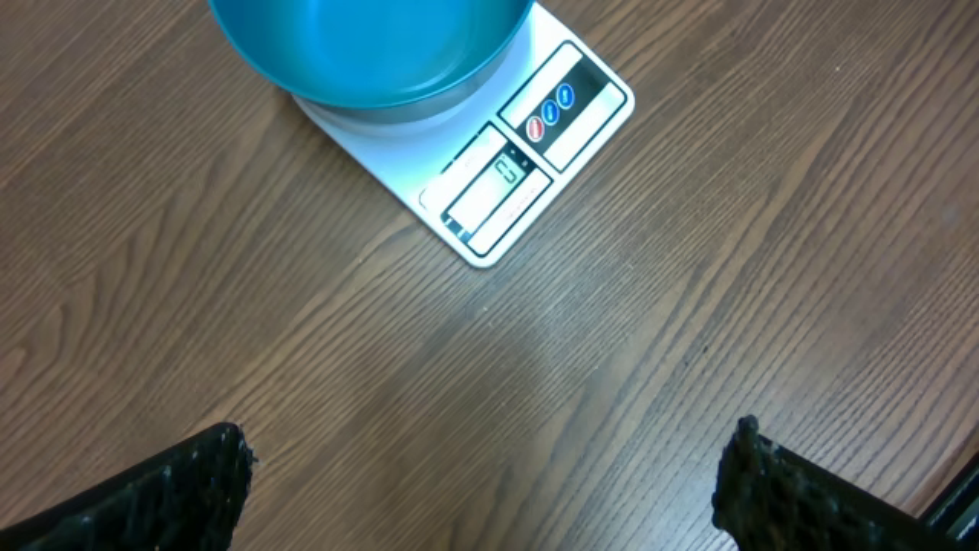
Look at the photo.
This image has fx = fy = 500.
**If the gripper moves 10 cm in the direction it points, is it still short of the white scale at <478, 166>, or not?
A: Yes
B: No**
A: Yes

